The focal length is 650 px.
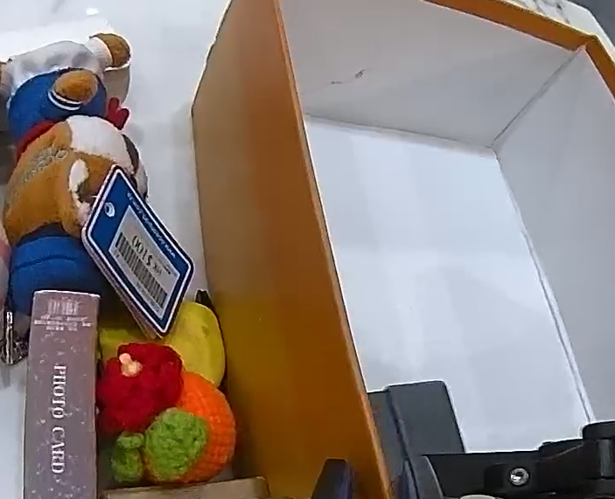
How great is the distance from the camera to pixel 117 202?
0.22 metres

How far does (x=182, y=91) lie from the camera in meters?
0.35

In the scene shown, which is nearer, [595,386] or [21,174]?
[21,174]

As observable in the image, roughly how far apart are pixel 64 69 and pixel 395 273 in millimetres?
188

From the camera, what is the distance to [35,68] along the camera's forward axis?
0.812ft

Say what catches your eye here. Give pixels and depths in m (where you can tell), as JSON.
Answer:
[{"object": "grey box", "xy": [425, 417]}, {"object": "orange box", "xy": [276, 277], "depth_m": 0.206}, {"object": "grey photo card pack", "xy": [62, 417], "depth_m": 0.181}, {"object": "brown bear plush", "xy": [58, 163], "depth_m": 0.212}]

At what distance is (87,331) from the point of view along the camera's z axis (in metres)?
0.20

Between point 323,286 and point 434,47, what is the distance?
215 mm

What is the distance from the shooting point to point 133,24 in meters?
0.37

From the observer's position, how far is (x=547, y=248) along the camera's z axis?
1.216 ft

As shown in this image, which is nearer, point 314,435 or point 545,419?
point 314,435

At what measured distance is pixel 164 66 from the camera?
356 millimetres

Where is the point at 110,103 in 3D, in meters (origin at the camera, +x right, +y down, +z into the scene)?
(-0.084, -0.063, 0.268)

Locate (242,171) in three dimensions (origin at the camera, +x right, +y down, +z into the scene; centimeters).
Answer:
(-2.4, -2.9, 24.7)

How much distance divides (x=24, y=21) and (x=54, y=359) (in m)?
0.24

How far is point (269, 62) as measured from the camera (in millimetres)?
229

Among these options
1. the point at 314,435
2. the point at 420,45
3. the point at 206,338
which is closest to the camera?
the point at 314,435

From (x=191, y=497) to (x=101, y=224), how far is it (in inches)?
3.66
